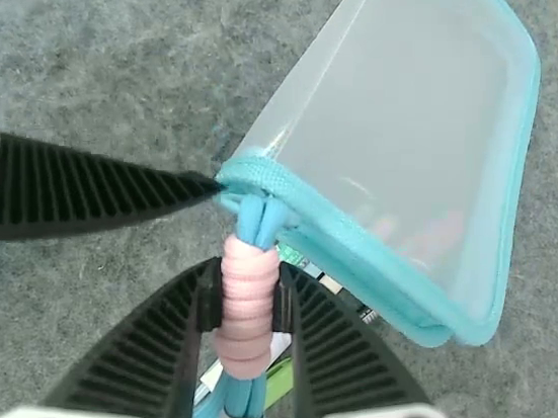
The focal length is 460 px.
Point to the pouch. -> <400, 152>
